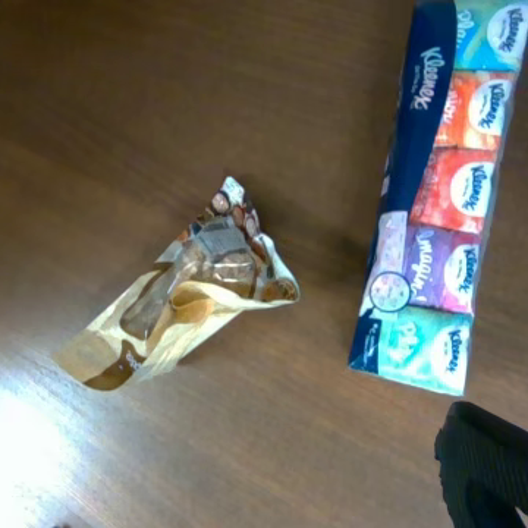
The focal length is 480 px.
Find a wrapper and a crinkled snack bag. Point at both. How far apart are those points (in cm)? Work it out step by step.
Wrapper: at (468, 35), depth ≈ 31.7 cm
Crinkled snack bag: at (220, 276), depth ≈ 36.8 cm
Gap in the image plane ≈ 23.1 cm
Depth gap = 36.8 - 31.7 = 5.1 cm
Straight-line distance = √(gap in the image plane² + depth gap²) = √(23.1² + 5.1²) = 23.7 cm
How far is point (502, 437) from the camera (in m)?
0.075
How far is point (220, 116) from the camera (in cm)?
43.5
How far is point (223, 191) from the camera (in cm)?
42.1
